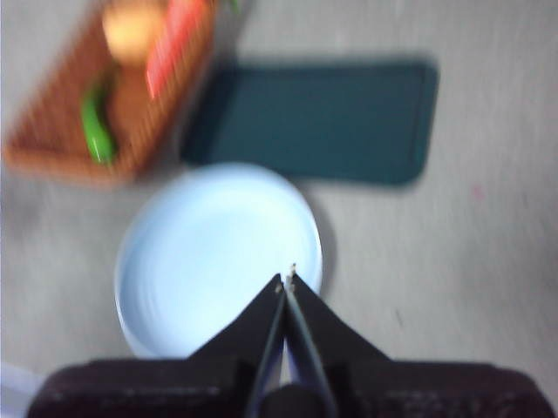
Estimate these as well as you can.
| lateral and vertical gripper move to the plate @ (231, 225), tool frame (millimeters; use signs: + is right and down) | [-56, 90] |
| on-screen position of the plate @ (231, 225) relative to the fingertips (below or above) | above |
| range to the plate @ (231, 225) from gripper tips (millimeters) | 283 |
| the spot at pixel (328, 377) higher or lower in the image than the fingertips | lower |
